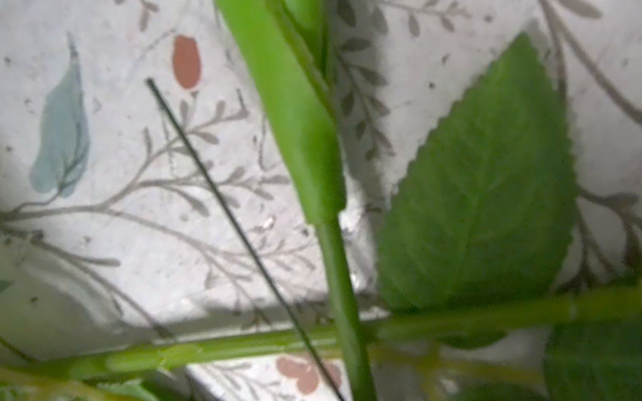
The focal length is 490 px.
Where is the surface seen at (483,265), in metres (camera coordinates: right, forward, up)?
(0.030, 0.087, -0.011)

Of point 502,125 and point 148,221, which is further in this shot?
point 148,221

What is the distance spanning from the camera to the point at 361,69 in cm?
8.9

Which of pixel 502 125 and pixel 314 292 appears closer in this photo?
pixel 502 125

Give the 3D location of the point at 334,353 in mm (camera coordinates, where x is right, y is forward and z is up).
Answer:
(4, 106, -29)

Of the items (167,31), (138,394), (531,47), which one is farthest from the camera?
(138,394)

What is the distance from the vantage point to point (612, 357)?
81mm

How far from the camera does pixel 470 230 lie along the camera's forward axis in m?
0.086

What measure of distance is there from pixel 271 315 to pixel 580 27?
3.14 inches

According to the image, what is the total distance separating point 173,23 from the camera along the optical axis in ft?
0.323

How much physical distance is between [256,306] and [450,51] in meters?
0.063

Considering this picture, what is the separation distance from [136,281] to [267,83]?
0.058m

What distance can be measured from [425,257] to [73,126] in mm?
76

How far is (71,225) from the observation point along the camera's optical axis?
0.118 m

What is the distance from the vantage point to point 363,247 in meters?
0.098

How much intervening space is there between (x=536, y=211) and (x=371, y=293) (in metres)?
0.036

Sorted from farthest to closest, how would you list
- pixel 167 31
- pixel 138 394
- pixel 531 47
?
pixel 138 394
pixel 167 31
pixel 531 47

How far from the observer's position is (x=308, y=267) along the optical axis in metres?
0.103

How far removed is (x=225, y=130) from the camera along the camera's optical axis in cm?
10.1

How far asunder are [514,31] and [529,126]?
0.016 metres

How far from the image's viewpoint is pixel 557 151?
79 millimetres

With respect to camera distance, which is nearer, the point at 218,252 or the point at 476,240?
the point at 476,240

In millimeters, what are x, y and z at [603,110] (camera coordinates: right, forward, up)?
(49, 76, 14)
